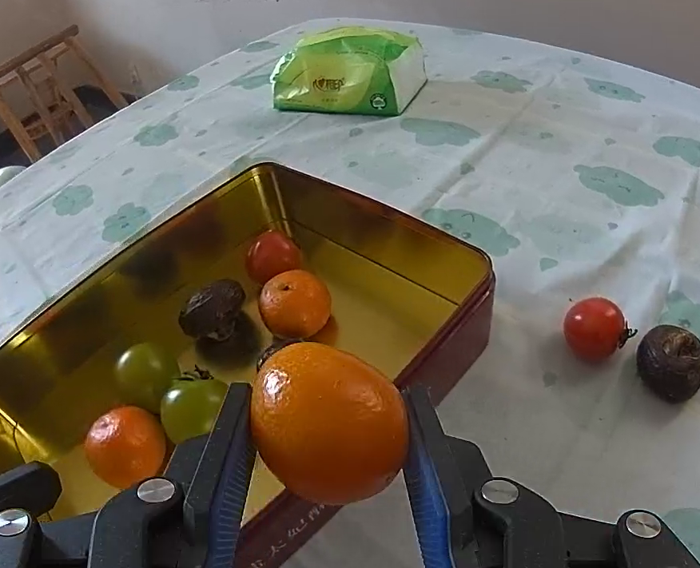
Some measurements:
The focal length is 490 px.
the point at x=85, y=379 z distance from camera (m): 0.261
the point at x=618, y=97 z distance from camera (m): 0.415
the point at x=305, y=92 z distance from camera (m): 0.444
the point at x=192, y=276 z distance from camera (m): 0.306
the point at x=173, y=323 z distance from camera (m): 0.285
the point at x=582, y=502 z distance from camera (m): 0.177
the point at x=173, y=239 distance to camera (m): 0.283
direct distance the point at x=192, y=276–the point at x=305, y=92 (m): 0.233
